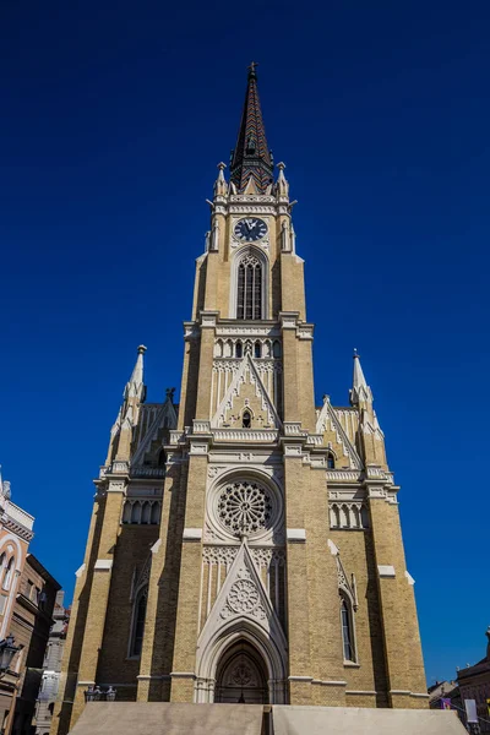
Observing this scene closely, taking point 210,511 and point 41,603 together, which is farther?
point 41,603

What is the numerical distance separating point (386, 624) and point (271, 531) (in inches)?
260

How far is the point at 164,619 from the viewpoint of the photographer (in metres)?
24.3

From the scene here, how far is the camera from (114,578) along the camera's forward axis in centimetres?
2778

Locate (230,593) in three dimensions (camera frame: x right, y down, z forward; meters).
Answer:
(-0.62, 9.89, 24.94)

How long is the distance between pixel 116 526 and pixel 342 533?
11482 mm

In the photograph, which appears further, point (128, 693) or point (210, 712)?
point (128, 693)

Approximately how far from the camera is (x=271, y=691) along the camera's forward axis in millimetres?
23047

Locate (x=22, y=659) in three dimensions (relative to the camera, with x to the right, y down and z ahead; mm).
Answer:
(-12717, 16711, 32594)

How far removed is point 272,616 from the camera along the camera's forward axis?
79.9ft

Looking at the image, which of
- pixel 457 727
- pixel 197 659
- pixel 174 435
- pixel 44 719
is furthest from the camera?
pixel 44 719

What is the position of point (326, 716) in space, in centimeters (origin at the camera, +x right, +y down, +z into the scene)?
(185, 791, 1294)

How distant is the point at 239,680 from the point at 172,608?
15.6 ft

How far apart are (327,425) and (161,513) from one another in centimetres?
1099

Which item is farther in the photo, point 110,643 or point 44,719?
point 44,719

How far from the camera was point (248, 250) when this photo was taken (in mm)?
37406

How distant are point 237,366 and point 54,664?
3164 cm

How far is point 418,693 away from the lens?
24.9m

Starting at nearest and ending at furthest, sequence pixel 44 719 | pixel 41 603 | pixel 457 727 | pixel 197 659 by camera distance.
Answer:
pixel 457 727, pixel 197 659, pixel 41 603, pixel 44 719

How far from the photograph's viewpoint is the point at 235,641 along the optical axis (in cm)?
2442

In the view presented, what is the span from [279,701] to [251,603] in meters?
3.84

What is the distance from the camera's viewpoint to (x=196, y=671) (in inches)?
908

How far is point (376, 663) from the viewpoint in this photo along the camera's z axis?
25.7 metres
